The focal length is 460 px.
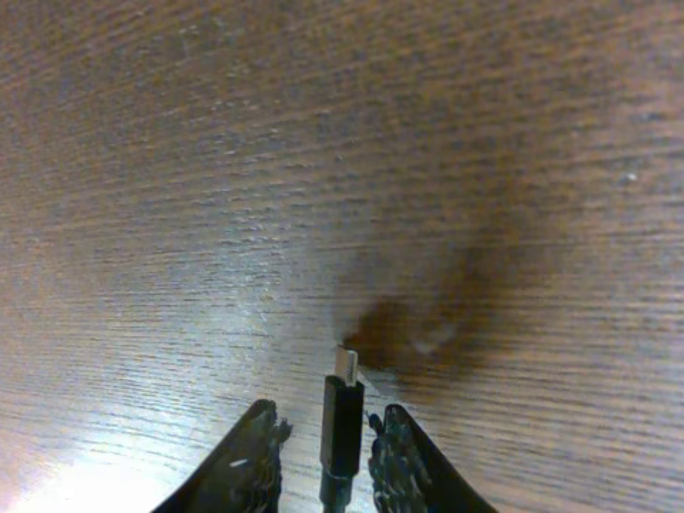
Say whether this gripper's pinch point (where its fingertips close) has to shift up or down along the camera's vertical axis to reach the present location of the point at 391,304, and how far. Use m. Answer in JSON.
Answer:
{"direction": "up", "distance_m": 0.025}

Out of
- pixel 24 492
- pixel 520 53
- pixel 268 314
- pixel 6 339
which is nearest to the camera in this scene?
pixel 520 53

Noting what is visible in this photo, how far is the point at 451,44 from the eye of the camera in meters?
0.067

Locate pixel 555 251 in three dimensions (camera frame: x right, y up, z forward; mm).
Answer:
(33, 1, 73)

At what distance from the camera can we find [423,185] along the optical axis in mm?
78

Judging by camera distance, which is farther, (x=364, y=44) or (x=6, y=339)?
(x=6, y=339)

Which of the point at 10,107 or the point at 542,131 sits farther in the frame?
the point at 10,107

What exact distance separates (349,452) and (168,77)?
0.085 metres

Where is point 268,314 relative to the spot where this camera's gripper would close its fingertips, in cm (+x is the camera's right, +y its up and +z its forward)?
(-1.5, 2.1, 1.4)

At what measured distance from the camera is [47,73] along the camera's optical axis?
0.108 metres

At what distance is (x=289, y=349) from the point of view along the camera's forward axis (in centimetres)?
11.1

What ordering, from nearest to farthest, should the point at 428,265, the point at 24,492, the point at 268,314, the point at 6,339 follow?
the point at 428,265, the point at 268,314, the point at 6,339, the point at 24,492

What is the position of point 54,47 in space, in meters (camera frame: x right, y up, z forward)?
(-0.066, 0.048, 0.103)

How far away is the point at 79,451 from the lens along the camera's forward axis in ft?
0.665

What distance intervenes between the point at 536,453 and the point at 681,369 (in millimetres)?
32

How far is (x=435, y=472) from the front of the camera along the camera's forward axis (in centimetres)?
6.5

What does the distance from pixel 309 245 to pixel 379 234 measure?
0.053 feet

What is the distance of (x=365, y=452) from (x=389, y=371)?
0.092ft

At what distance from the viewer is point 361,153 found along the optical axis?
8.1 centimetres

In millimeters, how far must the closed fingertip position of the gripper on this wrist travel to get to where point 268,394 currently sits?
32

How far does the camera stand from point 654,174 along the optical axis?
6.3 centimetres

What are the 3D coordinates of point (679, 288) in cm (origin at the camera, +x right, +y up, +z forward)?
(4.9, -0.5, 6.7)

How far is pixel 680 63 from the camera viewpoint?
56 millimetres

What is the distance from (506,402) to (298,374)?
48 mm

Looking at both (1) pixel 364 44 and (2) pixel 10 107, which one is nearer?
(1) pixel 364 44

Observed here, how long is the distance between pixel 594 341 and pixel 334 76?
0.061 meters

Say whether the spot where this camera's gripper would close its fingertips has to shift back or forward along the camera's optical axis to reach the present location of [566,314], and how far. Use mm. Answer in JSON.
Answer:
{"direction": "back", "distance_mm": 19}
